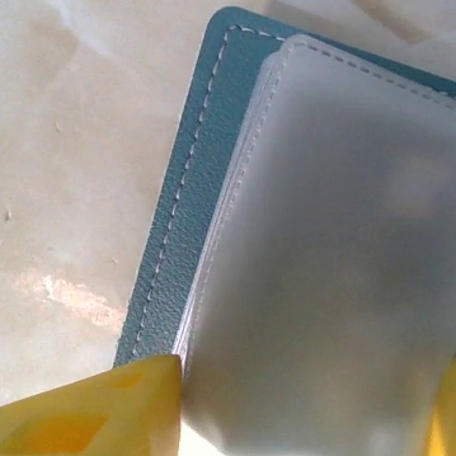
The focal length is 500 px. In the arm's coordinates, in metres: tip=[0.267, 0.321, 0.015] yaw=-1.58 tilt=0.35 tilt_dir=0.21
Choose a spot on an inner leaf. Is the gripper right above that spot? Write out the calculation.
Inner leaf: pixel (360, 301)
Where the gripper would land: (299, 380)
Error right in the picture ≈ 0.011 m
Error up in the picture ≈ 0.019 m
Picture right, in the arm's axes = (cos(yaw), sin(yaw)) = (cos(-1.58), sin(-1.58)) = (-0.009, -1.000)
Picture up, in the arm's axes = (-sin(yaw), cos(yaw)) = (1.000, -0.009)
Move = error right × picture right + error up × picture up = 0.011 × (-0.009, -1.000) + 0.019 × (1.000, -0.009) = (0.019, -0.011) m
New position = tip + move = (0.267, 0.321) + (0.019, -0.011) = (0.286, 0.310) m
Length of the move = √(0.019² + (-0.011)²) = 0.022 m
Lined up (within 0.02 m)? 0.022 ≥ 0.02, so no
